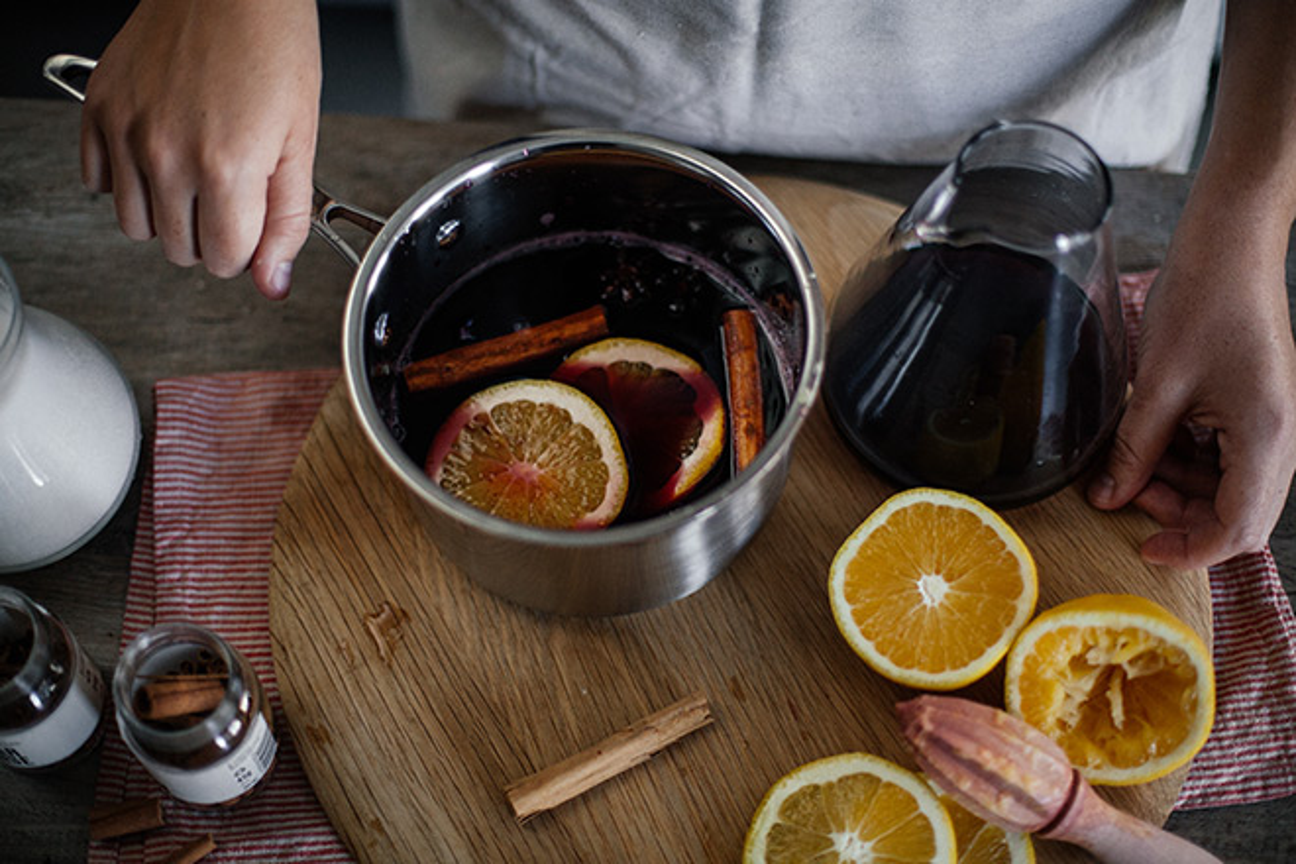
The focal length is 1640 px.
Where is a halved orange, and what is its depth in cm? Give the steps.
Position in the image: (931, 588)
Endpoints: (833, 605), (1033, 572)
Apparent size = √((1033 - 833)² + (605 - 572)²) = 203 px
Real size ≈ 7.6 cm
Depth = focal length · real size / apparent size = 1640 · 7.6 / 203 = 61.4 cm
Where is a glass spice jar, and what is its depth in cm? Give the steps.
Position in the image: (195, 715)
Endpoints: (144, 633), (246, 796)
Apparent size = √((246 - 144)² + (796 - 633)²) = 192 px
Real size ≈ 7.1 cm
Depth = focal length · real size / apparent size = 1640 · 7.1 / 192 = 60.6 cm
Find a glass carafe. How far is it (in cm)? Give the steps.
Position in the image: (986, 323)
Endpoints: (935, 484), (1049, 126)
Apparent size = √((1049 - 935)² + (484 - 126)²) = 376 px
Real size ≈ 13.7 cm
Depth = focal length · real size / apparent size = 1640 · 13.7 / 376 = 59.8 cm
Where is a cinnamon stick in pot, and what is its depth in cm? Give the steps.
Position in the image: (505, 350)
Endpoints: (405, 381), (605, 321)
Apparent size = √((605 - 405)² + (381 - 321)²) = 209 px
Real size ≈ 8.2 cm
Depth = focal length · real size / apparent size = 1640 · 8.2 / 209 = 64.3 cm
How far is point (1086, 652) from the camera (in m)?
0.604
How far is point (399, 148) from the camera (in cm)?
75.6
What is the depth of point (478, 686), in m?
0.622
